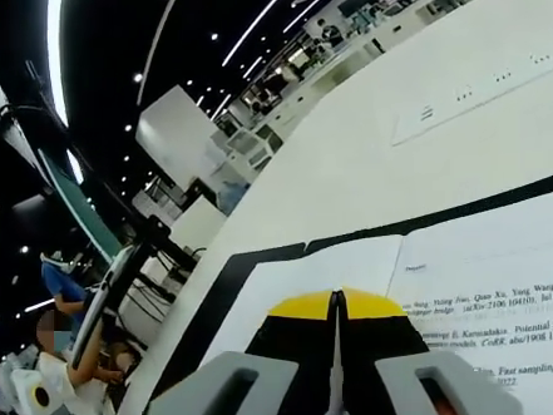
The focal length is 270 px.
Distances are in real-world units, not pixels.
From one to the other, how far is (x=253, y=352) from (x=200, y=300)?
337 mm

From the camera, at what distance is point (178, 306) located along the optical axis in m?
0.44

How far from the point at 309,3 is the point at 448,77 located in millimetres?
6084

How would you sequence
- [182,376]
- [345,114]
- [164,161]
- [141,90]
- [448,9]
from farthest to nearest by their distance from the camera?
[164,161]
[141,90]
[448,9]
[345,114]
[182,376]

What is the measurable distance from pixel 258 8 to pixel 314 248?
545.0cm

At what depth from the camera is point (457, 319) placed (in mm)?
81

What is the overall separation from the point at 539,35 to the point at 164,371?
601 millimetres

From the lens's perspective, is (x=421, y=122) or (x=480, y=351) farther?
(x=421, y=122)

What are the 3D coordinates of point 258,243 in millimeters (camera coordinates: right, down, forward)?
(-23, 47, 339)

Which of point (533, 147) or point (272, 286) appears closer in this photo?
point (533, 147)

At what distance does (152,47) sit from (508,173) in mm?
3935

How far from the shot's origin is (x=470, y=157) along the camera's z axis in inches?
5.34

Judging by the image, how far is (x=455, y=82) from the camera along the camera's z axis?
0.21 meters

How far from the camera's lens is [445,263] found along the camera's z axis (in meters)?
0.10

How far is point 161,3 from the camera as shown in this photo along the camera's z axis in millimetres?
2372

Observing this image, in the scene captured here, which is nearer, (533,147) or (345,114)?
(533,147)

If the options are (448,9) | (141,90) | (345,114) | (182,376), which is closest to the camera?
(182,376)

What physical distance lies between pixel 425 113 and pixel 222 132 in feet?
12.58

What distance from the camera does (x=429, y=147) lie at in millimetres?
182

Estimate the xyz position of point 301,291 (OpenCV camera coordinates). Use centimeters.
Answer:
(1.6, 6.2, 18.7)

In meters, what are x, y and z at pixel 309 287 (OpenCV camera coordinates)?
(0.021, 0.058, 0.183)

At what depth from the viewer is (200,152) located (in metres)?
4.36

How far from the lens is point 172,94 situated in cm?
448.9
